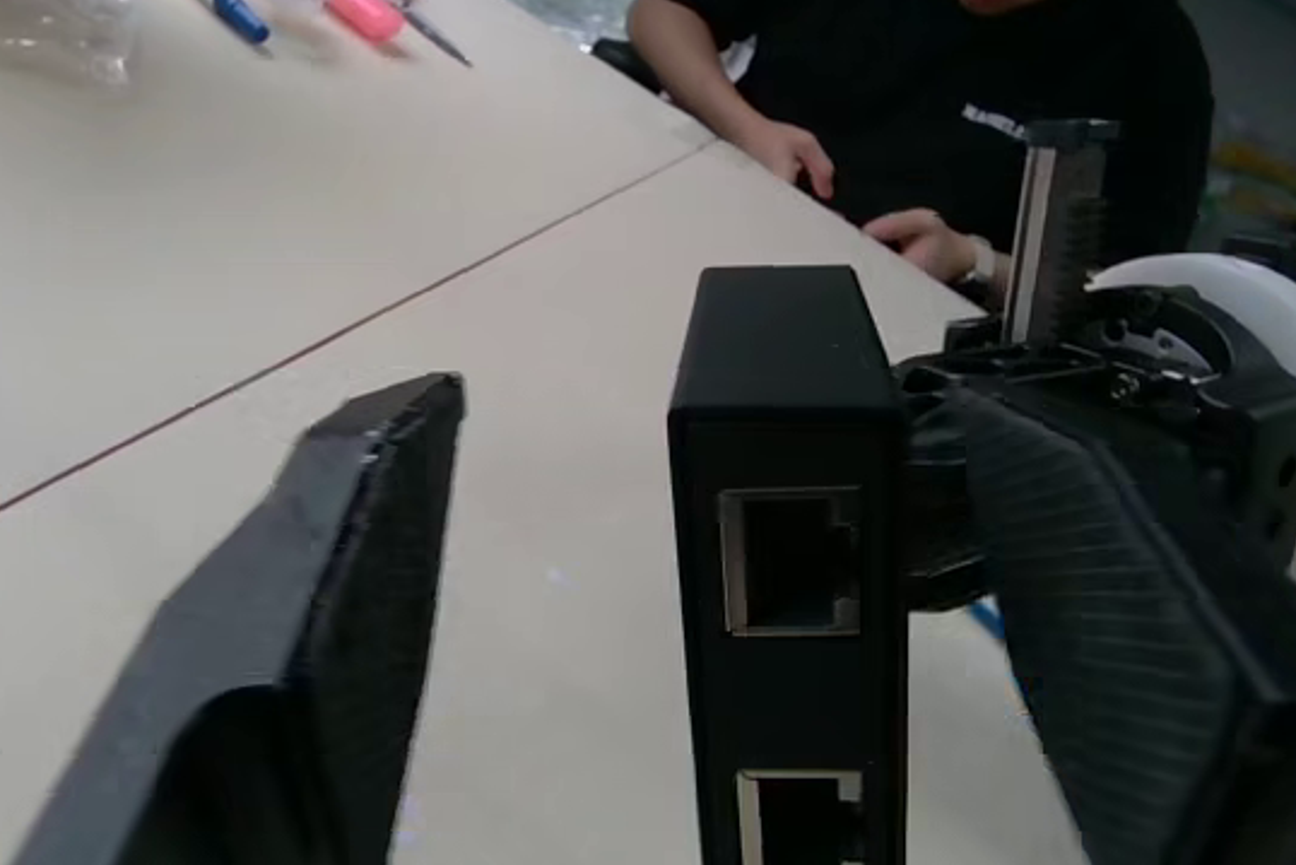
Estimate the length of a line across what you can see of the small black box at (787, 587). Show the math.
Real size ≈ 2.1 cm
Edges: (682, 589), (901, 586)
Size in the image = sqrt((901 - 682)^2 + (589 - 586)^2) = 219 px
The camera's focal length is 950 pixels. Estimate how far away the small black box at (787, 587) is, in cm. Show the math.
Distance = focal length * real size / size in the image = 950 * 2.1 / 219 = 9.1 cm
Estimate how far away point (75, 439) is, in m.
0.22
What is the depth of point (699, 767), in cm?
9.7
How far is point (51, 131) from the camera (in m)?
0.31
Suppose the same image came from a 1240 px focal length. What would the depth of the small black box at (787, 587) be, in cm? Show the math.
Distance = focal length * real size / size in the image = 1240 * 2.1 / 219 = 11.9 cm
